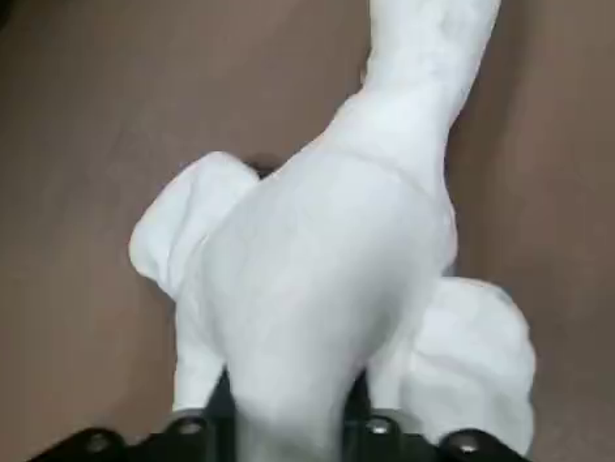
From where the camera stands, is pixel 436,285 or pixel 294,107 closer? pixel 436,285
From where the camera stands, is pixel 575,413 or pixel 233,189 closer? pixel 233,189
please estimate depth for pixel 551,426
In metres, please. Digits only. 0.213
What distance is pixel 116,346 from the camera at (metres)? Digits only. 0.230
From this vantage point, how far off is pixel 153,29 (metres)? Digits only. 0.218
